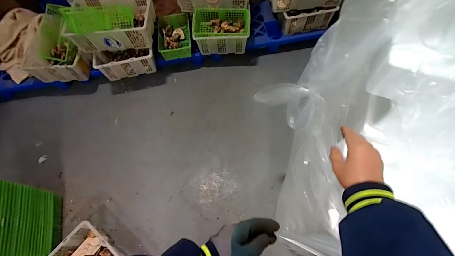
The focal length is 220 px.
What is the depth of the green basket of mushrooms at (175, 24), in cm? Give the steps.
Endpoints: (174, 14), (174, 59)
Real size ≈ 32.1 cm
Size in pixels = 59 - 14 = 45 px
Depth = focal length * real size / size in pixels = 220 * 32.1 / 45 = 156.9 cm
